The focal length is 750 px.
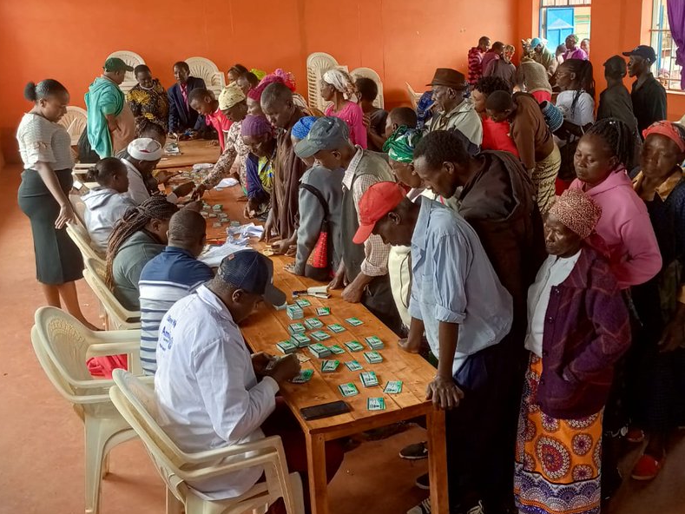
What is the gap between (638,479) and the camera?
11.7 feet

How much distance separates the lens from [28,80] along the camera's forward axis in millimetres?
12011

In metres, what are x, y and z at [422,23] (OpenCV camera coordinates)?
(1.49, -4.36, 13.64)

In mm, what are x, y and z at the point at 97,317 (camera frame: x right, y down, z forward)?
(-1889, 459, 6036)

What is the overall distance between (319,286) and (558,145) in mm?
3504

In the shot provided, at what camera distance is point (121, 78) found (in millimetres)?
6642

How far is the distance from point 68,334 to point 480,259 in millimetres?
1980

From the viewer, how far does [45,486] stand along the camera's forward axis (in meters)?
3.91

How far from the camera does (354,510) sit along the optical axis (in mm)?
3548

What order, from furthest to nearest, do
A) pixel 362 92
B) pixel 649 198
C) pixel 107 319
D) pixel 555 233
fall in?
pixel 362 92, pixel 107 319, pixel 649 198, pixel 555 233

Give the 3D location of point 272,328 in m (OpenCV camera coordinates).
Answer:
(-0.31, 0.32, 3.47)

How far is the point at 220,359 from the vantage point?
104 inches

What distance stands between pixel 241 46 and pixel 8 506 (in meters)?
10.2

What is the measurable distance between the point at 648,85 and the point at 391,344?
478cm

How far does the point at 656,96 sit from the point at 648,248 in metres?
4.31

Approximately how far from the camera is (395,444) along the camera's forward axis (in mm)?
4032

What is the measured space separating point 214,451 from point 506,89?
11.5 ft

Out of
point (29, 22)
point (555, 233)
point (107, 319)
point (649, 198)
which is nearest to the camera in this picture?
point (555, 233)

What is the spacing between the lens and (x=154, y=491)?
3.85 metres

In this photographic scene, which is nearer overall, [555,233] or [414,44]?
[555,233]

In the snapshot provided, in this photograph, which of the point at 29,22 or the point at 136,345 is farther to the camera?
the point at 29,22

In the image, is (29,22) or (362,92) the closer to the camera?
(362,92)

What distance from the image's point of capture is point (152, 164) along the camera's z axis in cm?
521
